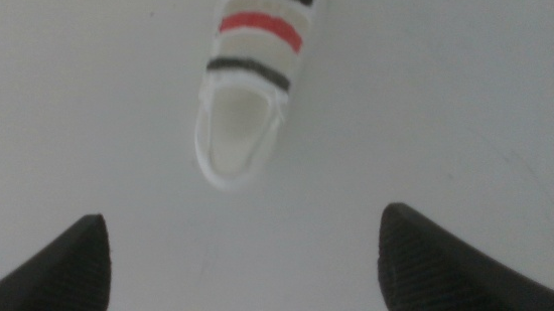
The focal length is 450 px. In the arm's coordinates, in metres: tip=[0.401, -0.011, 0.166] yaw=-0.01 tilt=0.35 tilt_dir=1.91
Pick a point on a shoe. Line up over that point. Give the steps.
Shoe: at (270, 7)
Spot straight below the gripper: (274, 166)
Gap right in the picture ≈ 0.003 m
Gap up in the picture ≈ 0.083 m
Picture right, in the arm's axes = (cos(yaw), sin(yaw)) = (cos(-0.01), sin(-0.01)) = (1.000, -0.010)
Picture up, in the arm's axes = (-sin(yaw), cos(yaw)) = (0.010, 1.000)
Move = gap right × picture right + gap up × picture up = 0.003 × (1.000, -0.010) + 0.083 × (0.010, 1.000) = (0.004, 0.083) m
Goal = tip + move = (0.401, -0.011) + (0.004, 0.083) = (0.405, 0.072) m
Distance to move = √(0.004² + 0.083²) = 0.083 m
Already lined up (within 0.02 m)? 0.083 ≥ 0.02, so no
